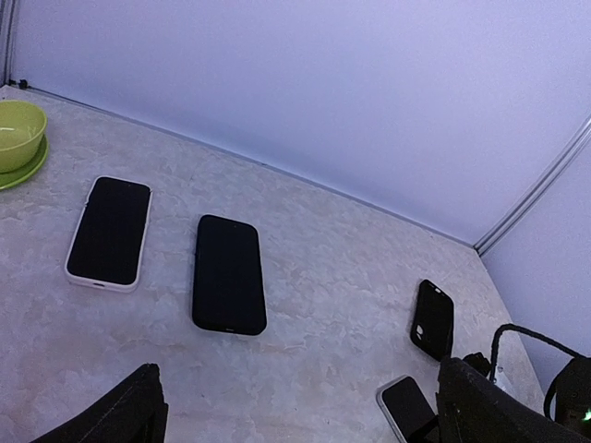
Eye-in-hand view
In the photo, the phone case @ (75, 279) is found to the left of the gripper.
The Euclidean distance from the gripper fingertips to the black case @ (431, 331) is 0.42 m.
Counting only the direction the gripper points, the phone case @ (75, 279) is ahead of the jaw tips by 0.14 m.
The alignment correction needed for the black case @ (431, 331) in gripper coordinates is 0.20 m right and 0.26 m down.
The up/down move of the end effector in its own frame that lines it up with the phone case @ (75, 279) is 0.07 m down.
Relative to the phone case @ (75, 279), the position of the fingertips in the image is lower.
